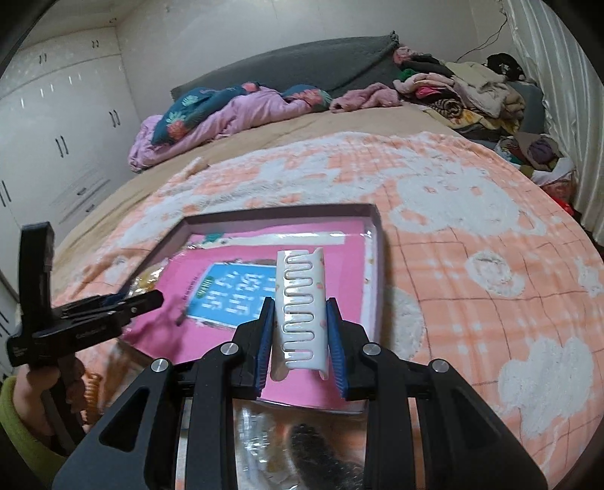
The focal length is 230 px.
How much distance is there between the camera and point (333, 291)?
222mm

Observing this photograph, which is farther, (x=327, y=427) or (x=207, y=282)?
(x=207, y=282)

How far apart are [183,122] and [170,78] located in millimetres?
1337

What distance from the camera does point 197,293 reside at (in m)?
0.251

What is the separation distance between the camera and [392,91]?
3.485 ft

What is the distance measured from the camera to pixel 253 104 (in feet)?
3.950

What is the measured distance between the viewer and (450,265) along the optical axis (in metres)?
0.204

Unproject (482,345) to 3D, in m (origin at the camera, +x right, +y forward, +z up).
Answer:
(0.148, 0.132, -0.079)

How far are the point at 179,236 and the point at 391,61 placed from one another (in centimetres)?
197.9

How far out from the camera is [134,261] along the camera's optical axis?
0.344 meters

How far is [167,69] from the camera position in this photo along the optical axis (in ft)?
5.359

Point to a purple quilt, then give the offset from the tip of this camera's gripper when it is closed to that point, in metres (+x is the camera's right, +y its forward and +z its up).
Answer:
(234, 113), offset (-0.411, 1.106, 0.878)

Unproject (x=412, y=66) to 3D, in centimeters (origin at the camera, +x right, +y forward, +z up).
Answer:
(78.7, 110.6, 127.6)

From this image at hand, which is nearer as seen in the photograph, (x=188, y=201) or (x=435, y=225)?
(x=435, y=225)

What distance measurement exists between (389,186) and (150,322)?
409 millimetres

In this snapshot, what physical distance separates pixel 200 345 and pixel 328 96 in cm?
150.3

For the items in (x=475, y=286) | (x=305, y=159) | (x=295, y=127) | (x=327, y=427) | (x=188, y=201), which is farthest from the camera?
(x=295, y=127)

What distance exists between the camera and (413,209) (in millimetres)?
296
